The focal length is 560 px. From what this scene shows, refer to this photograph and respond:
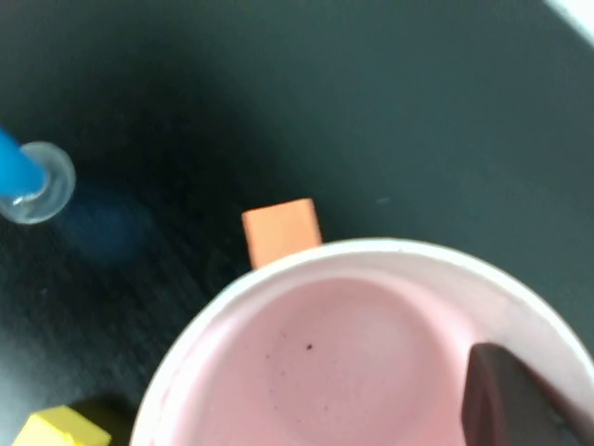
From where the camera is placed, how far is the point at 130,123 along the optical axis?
378 millimetres

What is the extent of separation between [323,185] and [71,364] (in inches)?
7.55

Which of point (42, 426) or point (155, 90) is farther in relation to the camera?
point (155, 90)

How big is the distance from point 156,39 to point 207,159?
3.73 inches

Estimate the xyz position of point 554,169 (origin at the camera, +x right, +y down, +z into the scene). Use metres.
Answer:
(0.164, -0.037, 0.351)

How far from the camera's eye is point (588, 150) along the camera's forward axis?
352 millimetres

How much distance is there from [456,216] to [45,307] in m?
0.263

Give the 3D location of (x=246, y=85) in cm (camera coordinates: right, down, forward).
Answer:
(-2.9, -9.7, 37.8)

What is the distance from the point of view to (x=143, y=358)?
13.53 inches

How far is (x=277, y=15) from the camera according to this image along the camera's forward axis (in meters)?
0.387

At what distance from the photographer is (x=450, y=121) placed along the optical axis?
14.26 inches

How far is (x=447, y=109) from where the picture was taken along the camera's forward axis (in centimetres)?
36.4

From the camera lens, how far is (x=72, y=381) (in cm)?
34.4

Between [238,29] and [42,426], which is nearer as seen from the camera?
[42,426]

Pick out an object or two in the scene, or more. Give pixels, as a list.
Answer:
- pink cup [343,353]

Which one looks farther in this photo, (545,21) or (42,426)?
(545,21)

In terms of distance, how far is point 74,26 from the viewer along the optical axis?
0.395 meters

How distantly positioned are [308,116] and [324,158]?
3.1 centimetres
